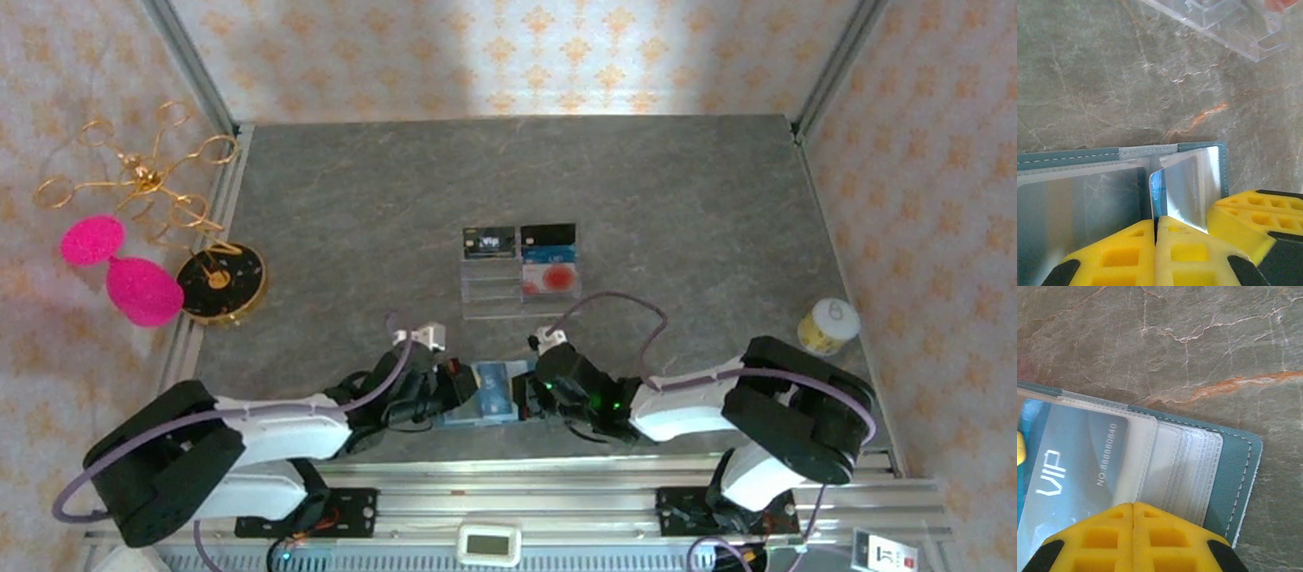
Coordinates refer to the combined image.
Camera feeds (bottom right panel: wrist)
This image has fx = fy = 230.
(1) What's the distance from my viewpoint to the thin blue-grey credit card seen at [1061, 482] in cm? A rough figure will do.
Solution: Approx. 10 centimeters.
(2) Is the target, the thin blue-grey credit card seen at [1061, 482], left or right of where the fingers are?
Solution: Left.
